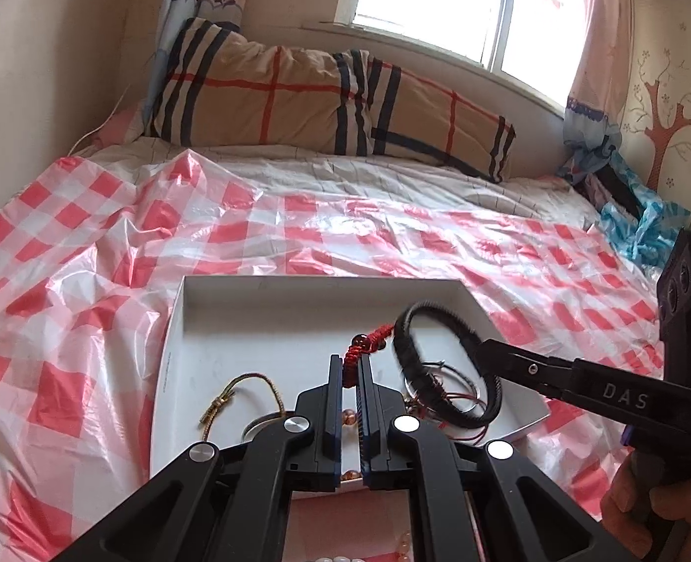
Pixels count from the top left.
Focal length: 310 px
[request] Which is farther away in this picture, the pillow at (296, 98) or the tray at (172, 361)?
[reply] the pillow
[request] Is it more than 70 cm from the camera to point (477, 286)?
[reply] no
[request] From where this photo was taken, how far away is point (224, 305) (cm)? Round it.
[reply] 27 cm
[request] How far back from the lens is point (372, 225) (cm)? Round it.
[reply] 51 cm
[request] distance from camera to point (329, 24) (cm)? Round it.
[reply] 75 cm
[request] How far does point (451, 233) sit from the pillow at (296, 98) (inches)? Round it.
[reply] 22 in
